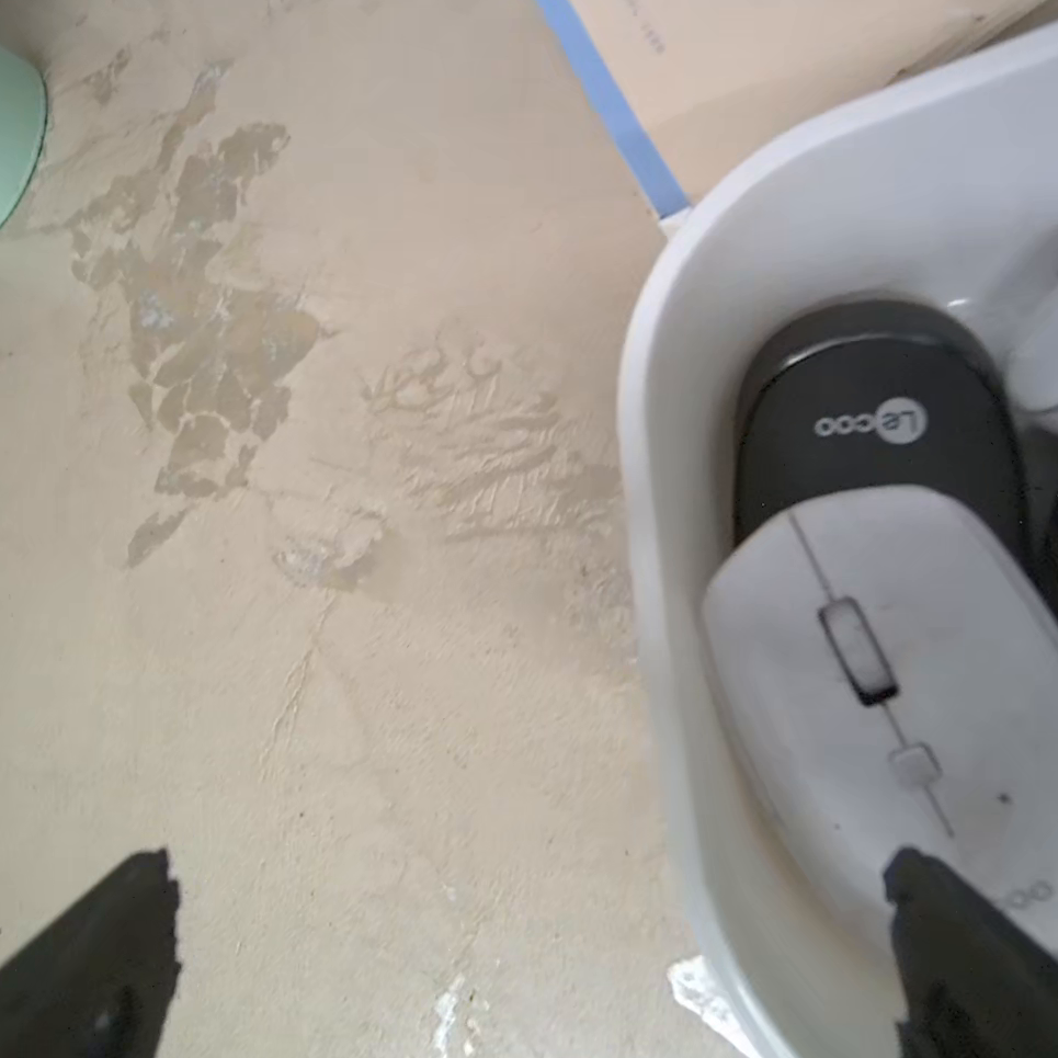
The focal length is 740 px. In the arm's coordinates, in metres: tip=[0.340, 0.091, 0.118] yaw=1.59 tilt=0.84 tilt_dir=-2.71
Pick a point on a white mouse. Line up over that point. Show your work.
White mouse: pixel (926, 709)
Where the gripper would land: (704, 813)
Offset right in the picture ≈ 0.050 m
Offset up in the picture ≈ 0.023 m
Picture right, in the arm's axes = (cos(yaw), sin(yaw)) = (cos(1.59), sin(1.59)) = (-0.019, 1.000)
Picture up, in the arm's axes = (-sin(yaw), cos(yaw)) = (-1.000, -0.019)
Move = offset right · picture right + offset up · picture up = 0.050 · (-0.019, 1.000) + 0.023 · (-1.000, -0.019) = (-0.024, 0.050) m
Target = tip + move = (0.340, 0.091) + (-0.024, 0.050) = (0.316, 0.141) m
Length of the move = √((-0.024)² + 0.050²) = 0.055 m
Lined up before the move (within 0.02 m)? 0.055 ≥ 0.02, so no
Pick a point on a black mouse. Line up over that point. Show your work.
Black mouse: pixel (875, 411)
Where the gripper would land: (704, 813)
Offset right in the picture ≈ 0.049 m
Offset up in the picture ≈ 0.080 m
Picture right, in the arm's axes = (cos(yaw), sin(yaw)) = (cos(1.59), sin(1.59)) = (-0.019, 1.000)
Picture up, in the arm's axes = (-sin(yaw), cos(yaw)) = (-1.000, -0.019)
Move = offset right · picture right + offset up · picture up = 0.049 · (-0.019, 1.000) + 0.080 · (-1.000, -0.019) = (-0.081, 0.047) m
Target = tip + move = (0.340, 0.091) + (-0.081, 0.047) = (0.259, 0.138) m
Length of the move = √((-0.081)² + 0.047²) = 0.094 m
Lined up before the move (within 0.02 m)? 0.094 ≥ 0.02, so no
